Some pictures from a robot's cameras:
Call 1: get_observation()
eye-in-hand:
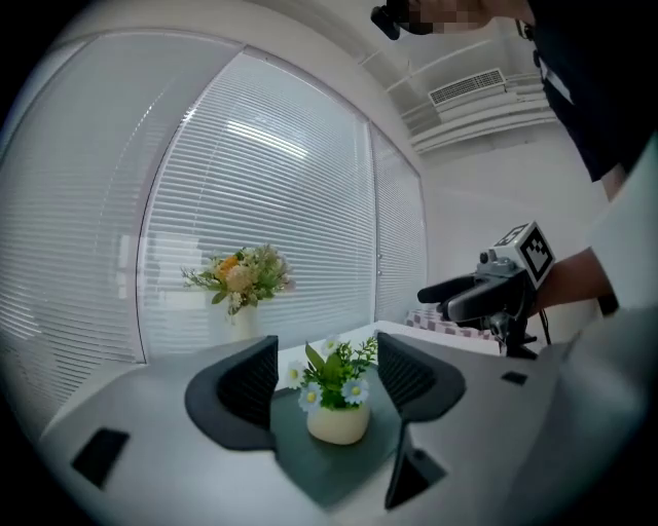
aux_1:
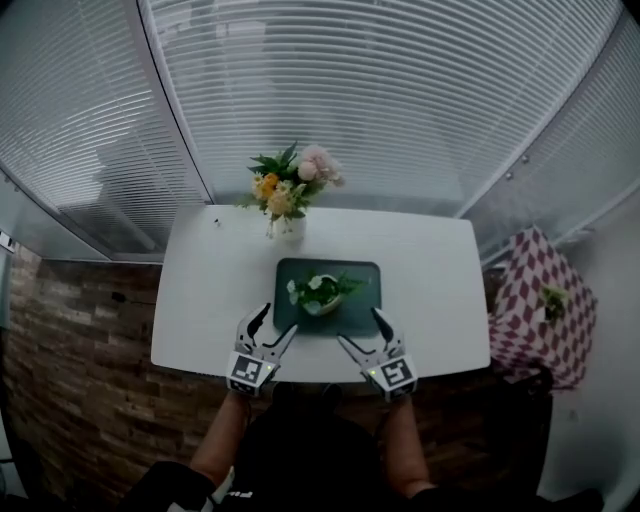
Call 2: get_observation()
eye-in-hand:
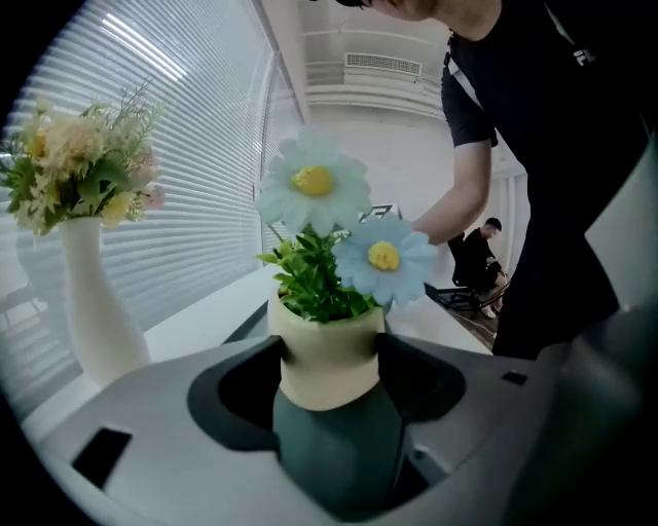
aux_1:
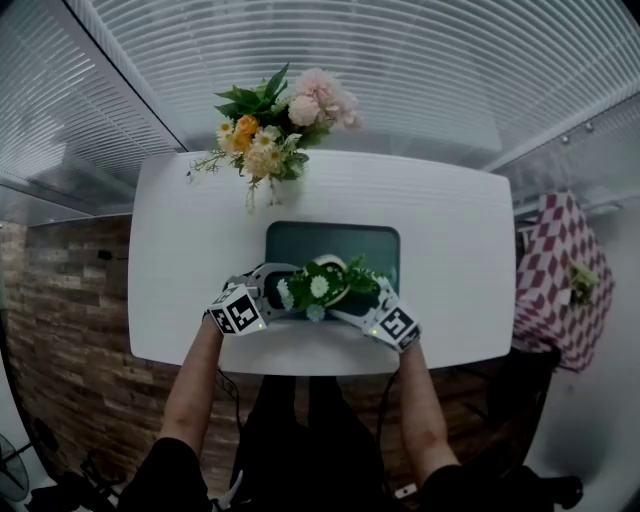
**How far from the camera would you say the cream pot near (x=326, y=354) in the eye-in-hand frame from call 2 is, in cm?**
Looking through the camera, the cream pot near (x=326, y=354) in the eye-in-hand frame from call 2 is about 7.4 cm away.

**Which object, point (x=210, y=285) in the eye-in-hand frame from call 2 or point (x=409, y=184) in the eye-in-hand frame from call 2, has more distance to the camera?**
In terms of distance to the camera, between point (x=210, y=285) in the eye-in-hand frame from call 2 and point (x=409, y=184) in the eye-in-hand frame from call 2 the larger belongs to point (x=409, y=184) in the eye-in-hand frame from call 2.

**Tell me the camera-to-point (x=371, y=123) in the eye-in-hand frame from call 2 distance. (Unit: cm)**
The z-distance from the camera to point (x=371, y=123) in the eye-in-hand frame from call 2 is 163.7 cm.

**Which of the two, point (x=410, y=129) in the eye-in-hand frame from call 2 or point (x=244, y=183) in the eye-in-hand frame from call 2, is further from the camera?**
Seen from the camera, of point (x=410, y=129) in the eye-in-hand frame from call 2 and point (x=244, y=183) in the eye-in-hand frame from call 2 the further one is point (x=410, y=129) in the eye-in-hand frame from call 2.

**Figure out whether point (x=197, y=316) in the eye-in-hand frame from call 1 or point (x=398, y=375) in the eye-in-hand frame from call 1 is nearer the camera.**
Point (x=398, y=375) in the eye-in-hand frame from call 1 and point (x=197, y=316) in the eye-in-hand frame from call 1 differ in depth, and the closer of them is point (x=398, y=375) in the eye-in-hand frame from call 1.

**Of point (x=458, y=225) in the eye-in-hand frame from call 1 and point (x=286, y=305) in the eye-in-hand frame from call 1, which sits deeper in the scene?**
For point (x=458, y=225) in the eye-in-hand frame from call 1 versus point (x=286, y=305) in the eye-in-hand frame from call 1, the deeper object is point (x=458, y=225) in the eye-in-hand frame from call 1.

